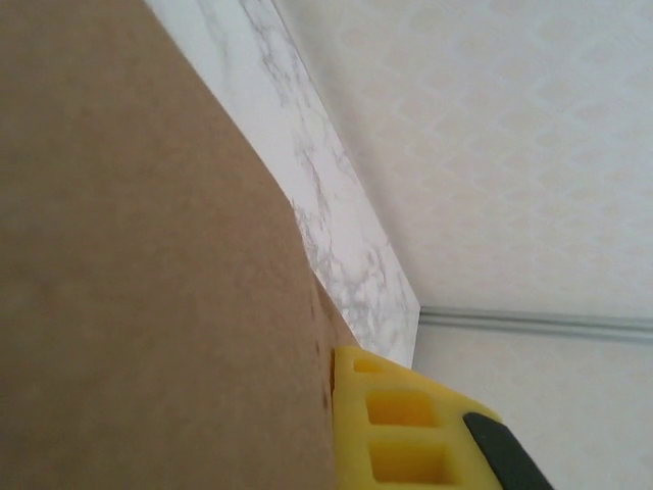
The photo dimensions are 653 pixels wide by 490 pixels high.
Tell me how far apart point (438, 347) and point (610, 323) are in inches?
12.41

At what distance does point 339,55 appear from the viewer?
16.55 inches

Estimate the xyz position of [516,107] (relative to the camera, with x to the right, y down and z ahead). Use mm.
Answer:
(199, -141, 411)

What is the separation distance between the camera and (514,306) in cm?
77.7

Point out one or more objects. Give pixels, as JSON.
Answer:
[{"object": "cardboard", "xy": [153, 264]}]

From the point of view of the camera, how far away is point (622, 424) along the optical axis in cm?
65.0

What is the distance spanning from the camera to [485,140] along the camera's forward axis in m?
0.458

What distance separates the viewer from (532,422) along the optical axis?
2.307 ft

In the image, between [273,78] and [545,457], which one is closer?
[273,78]

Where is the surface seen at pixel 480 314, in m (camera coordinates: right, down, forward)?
(0.322, 0.149, 0.828)

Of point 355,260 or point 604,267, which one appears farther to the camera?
point 604,267

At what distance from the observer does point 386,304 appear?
637 millimetres

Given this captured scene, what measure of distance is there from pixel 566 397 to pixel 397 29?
0.682 metres

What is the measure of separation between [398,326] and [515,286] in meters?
0.225

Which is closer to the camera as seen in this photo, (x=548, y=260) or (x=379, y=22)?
(x=379, y=22)

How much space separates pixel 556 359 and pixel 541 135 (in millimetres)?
501

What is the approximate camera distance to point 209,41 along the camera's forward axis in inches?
11.34

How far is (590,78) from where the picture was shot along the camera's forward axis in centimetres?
36.4
